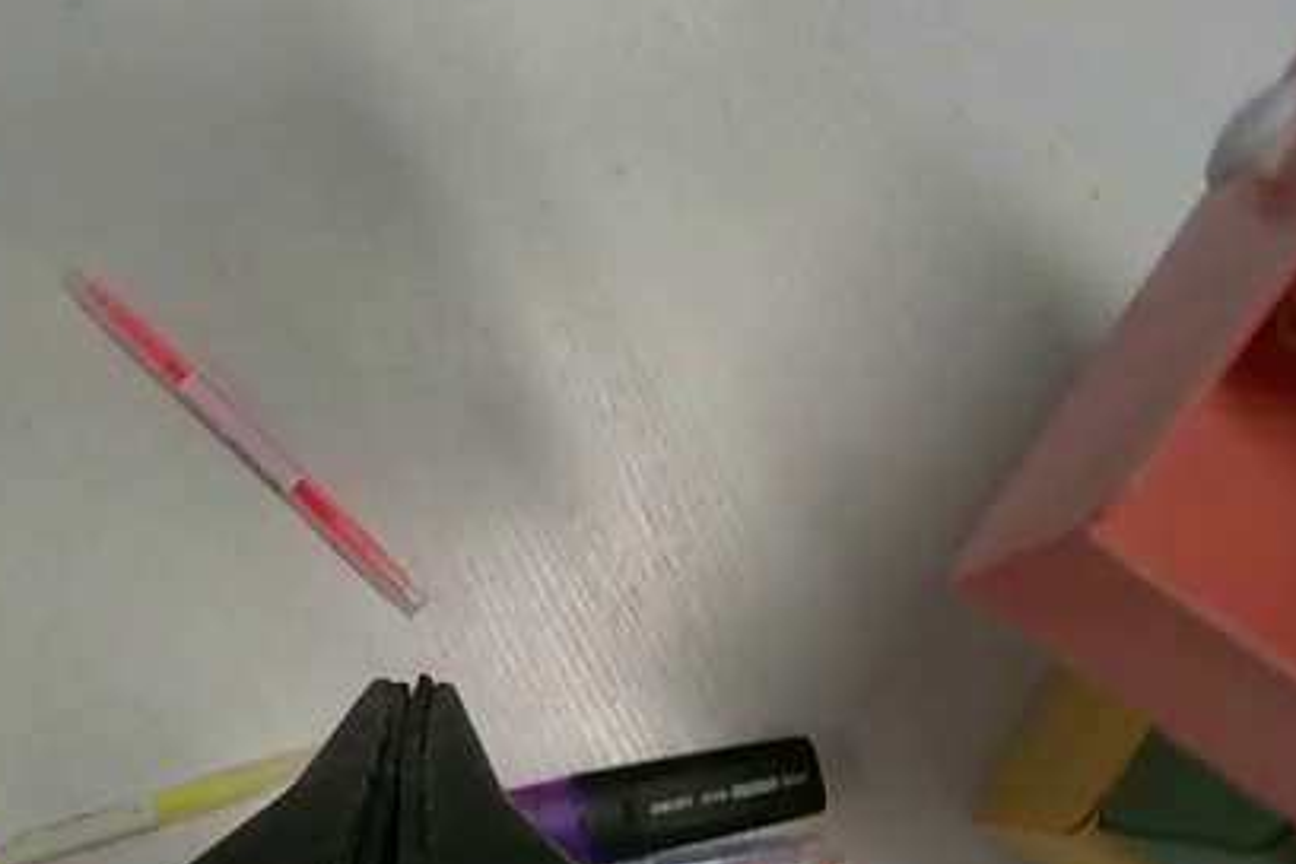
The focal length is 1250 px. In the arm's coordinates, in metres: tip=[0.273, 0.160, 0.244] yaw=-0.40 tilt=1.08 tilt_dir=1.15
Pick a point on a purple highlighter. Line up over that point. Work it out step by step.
Purple highlighter: at (649, 808)
Going straight down, the gripper lands at: (408, 772)
Gap right in the picture ≈ 0.070 m
Gap up in the picture ≈ -0.009 m
Picture right, in the arm's axes = (cos(yaw), sin(yaw)) = (cos(-0.40), sin(-0.40)) = (0.921, -0.389)
Picture up, in the arm's axes = (-sin(yaw), cos(yaw)) = (0.389, 0.921)
Move = gap right · picture right + gap up · picture up = 0.070 · (0.921, -0.389) + (-0.009) · (0.389, 0.921) = (0.061, -0.036) m
Target = tip + move = (0.273, 0.160) + (0.061, -0.036) = (0.334, 0.124) m
Distance to move = √(0.061² + (-0.036)²) = 0.071 m
Lined up to begin with (within 0.02 m)? 0.071 ≥ 0.02, so no
